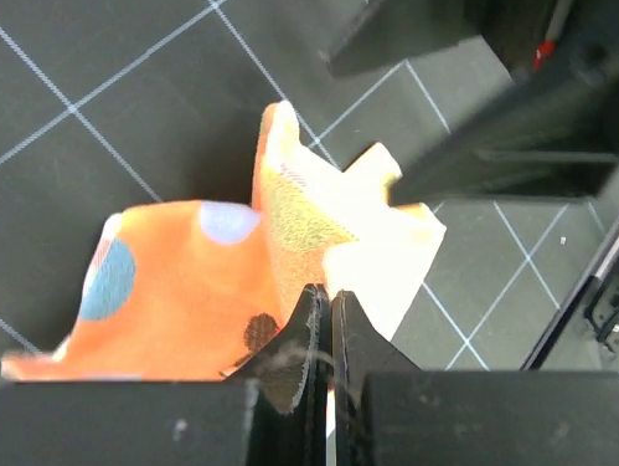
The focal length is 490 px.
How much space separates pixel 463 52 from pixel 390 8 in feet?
0.755

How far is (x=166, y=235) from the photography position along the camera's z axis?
0.951ft

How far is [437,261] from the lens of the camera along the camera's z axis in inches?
15.63

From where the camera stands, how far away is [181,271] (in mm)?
291

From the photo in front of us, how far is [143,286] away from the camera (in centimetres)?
28.5

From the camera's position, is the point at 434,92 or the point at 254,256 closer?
the point at 254,256

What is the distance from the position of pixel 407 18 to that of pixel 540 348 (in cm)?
37.0

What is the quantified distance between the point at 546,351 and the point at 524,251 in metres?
0.104

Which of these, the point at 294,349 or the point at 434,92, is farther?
the point at 434,92

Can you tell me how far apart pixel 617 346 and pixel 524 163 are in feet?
1.444

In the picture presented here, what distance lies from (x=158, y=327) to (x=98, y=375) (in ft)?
0.128

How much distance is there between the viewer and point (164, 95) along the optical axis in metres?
0.300

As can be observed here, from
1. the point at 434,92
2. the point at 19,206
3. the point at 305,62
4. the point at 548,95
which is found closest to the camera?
the point at 548,95

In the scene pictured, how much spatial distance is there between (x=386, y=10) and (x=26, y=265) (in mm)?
226

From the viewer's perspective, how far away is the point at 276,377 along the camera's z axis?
0.080 metres

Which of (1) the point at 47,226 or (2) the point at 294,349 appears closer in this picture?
(2) the point at 294,349

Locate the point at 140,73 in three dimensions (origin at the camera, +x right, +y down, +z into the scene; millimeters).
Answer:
(-99, -94, 294)

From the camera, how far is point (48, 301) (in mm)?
276

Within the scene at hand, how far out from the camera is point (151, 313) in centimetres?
28.5

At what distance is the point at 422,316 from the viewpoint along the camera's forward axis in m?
0.391

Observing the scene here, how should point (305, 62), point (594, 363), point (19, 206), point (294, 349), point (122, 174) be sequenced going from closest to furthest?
point (294, 349)
point (19, 206)
point (122, 174)
point (305, 62)
point (594, 363)

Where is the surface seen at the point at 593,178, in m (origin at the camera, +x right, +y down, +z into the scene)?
(0.105, -0.020, 0.173)

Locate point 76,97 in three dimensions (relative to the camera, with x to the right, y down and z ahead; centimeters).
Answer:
(-13.0, -7.6, 28.0)
